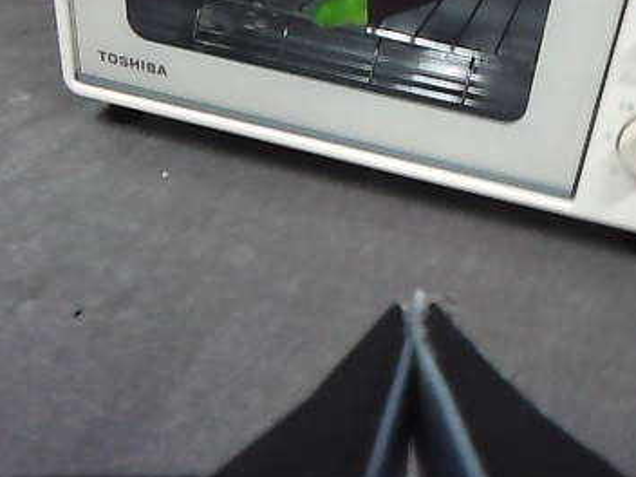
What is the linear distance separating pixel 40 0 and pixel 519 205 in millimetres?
408

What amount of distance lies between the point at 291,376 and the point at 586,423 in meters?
0.125

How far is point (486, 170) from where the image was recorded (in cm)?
42.1

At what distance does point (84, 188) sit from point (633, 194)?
28.7 centimetres

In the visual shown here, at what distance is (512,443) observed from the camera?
87 millimetres

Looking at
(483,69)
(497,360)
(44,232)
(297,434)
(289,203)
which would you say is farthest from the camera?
(289,203)

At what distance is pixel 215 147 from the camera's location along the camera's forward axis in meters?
0.493

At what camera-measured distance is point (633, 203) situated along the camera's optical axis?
1.302ft

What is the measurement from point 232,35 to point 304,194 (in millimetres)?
95

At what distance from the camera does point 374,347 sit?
0.113m

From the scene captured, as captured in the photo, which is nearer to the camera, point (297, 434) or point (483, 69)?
point (297, 434)

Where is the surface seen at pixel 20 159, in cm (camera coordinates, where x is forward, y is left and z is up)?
(46.9, 16.1, 4.4)

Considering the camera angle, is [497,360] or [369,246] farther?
[369,246]

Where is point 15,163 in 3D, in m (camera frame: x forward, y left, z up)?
(0.467, 0.163, 0.042)

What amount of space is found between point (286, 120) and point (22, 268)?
0.148 metres

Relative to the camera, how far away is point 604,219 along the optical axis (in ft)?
1.342

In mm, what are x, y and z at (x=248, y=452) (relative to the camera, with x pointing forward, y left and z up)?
(88, 7, -22)

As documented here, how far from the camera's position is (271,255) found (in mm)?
416

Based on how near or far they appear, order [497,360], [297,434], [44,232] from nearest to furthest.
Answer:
[297,434], [497,360], [44,232]

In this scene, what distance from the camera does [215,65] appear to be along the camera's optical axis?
0.443m

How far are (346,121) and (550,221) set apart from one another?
0.130 metres

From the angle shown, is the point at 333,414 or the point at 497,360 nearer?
the point at 333,414

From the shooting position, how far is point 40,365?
352 mm
